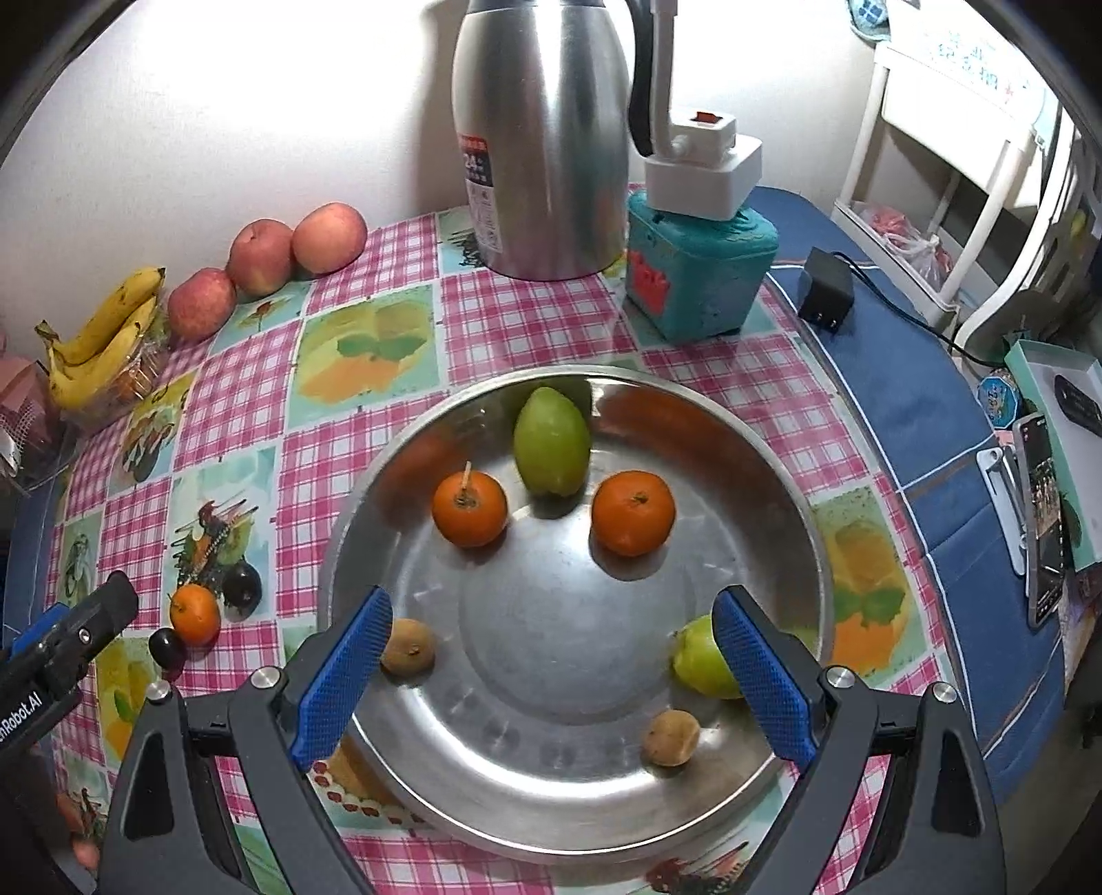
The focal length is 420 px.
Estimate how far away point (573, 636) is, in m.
0.19
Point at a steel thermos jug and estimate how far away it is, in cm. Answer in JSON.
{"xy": [545, 138], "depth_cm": 20.5}
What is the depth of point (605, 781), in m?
0.15
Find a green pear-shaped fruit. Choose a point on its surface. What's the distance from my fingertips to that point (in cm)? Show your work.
Where the fingertips would meet: at (552, 589), depth: about 12.9 cm
Green pear-shaped fruit: at (552, 441), depth: about 19.6 cm
Forward = object depth - fingertip depth = 19.6 - 12.9 = 6.7 cm
Right of the fingertips: about 0.0 cm
Down from the fingertips: about -5.1 cm
Total distance = sqrt(forward^2 + right^2 + down^2) = sqrt(6.7^2 + 0.0^2 + (-5.1)^2) = 8.4 cm
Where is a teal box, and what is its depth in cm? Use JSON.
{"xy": [700, 276], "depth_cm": 21.0}
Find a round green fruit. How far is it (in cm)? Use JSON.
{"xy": [701, 661], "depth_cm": 15.1}
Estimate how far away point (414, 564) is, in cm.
20.4
